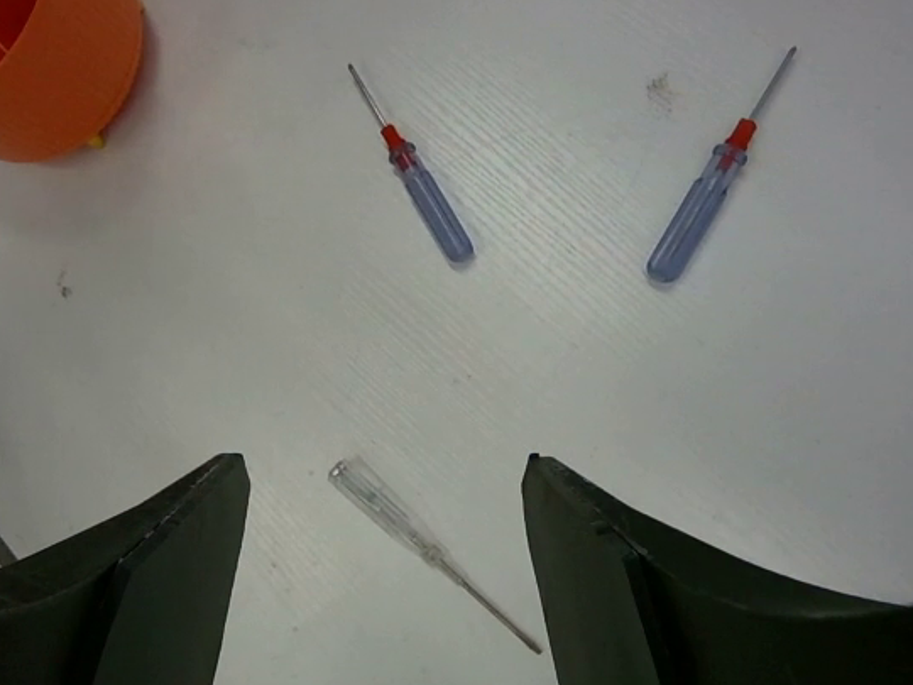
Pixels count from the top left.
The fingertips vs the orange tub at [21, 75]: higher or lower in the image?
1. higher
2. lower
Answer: 2
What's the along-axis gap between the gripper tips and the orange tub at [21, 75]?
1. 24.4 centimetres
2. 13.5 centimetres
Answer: 1
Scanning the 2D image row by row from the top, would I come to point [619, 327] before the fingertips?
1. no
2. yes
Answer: 2
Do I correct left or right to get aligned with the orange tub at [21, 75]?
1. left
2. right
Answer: 1
